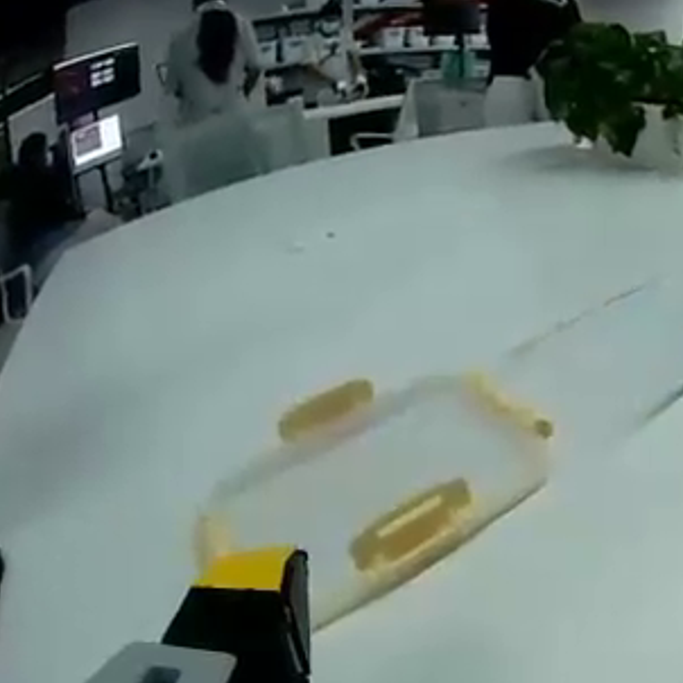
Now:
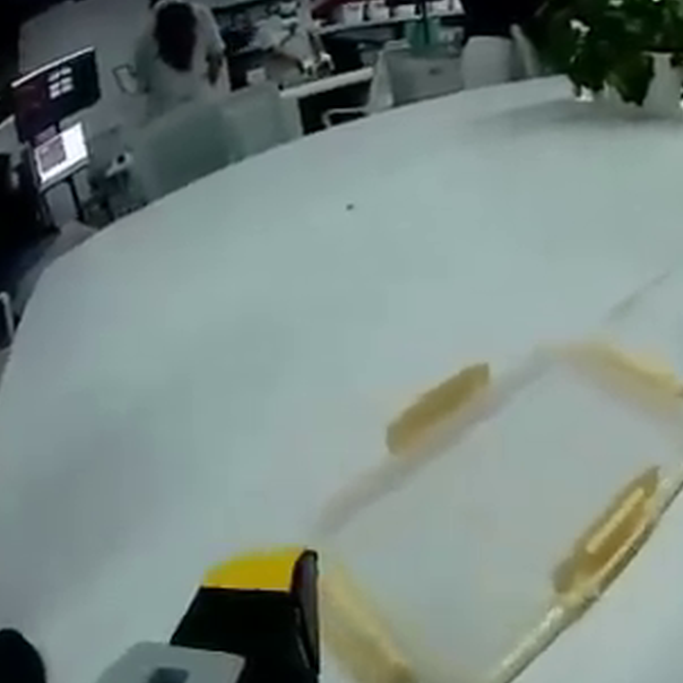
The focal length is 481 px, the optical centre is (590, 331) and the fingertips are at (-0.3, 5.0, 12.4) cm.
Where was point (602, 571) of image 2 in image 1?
[402, 559]
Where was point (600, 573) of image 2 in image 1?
[400, 560]
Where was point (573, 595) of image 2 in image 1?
[372, 573]
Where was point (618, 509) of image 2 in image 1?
[413, 509]
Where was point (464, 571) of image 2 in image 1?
[309, 541]
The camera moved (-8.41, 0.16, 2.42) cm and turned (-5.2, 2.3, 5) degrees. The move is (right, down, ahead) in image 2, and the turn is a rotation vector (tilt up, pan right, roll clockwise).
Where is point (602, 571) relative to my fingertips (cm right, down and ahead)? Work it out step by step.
Same point in image 1: (402, 559)
Lens distortion: too large to triangulate
Depth ~ 15.7 cm
Right of the camera ~ 0.4 cm
Down from the camera ~ 8.6 cm
From the fingertips = (right, down, depth) - fingertips = (0.4, 8.6, 15.7) - (-0.3, 5.0, 12.4) = (0.7, 3.6, 3.3) cm
Would the fingertips close on that exact spot? no
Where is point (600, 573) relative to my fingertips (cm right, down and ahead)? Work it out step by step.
Same point in image 1: (400, 560)
Lens distortion: too large to triangulate
Depth ~ 15.6 cm
Right of the camera ~ 0.4 cm
Down from the camera ~ 8.6 cm
From the fingertips = (right, down, depth) - fingertips = (0.4, 8.6, 15.6) - (-0.3, 5.0, 12.4) = (0.7, 3.6, 3.2) cm
Would the fingertips close on that exact spot? no
